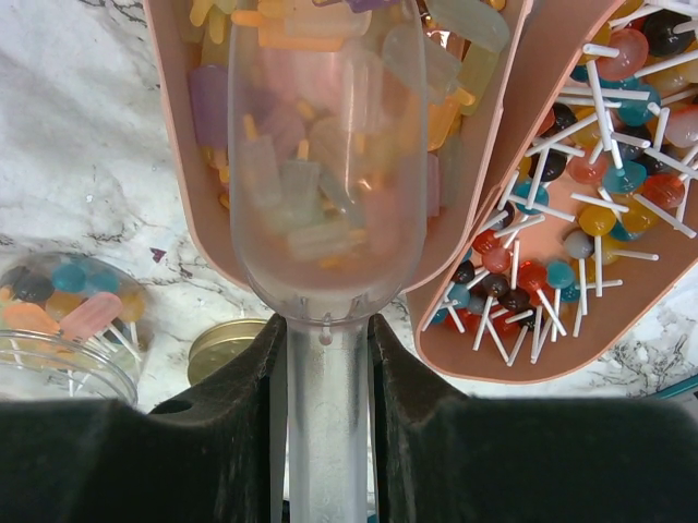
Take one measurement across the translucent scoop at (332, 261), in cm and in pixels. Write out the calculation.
Physical size ≈ 5.3 cm
Edge pixels: (241, 261), (417, 261)
Size in pixels = 417 − 241 = 176 px
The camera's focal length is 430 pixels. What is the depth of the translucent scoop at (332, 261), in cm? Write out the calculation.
Depth = focal length × physical size / size in pixels = 430 × 5.3 / 176 = 12.9 cm
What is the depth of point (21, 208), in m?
0.190
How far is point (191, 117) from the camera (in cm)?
13.8
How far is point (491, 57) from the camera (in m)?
0.127
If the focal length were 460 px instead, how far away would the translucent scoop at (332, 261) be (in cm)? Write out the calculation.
Depth = focal length × physical size / size in pixels = 460 × 5.3 / 176 = 13.9 cm
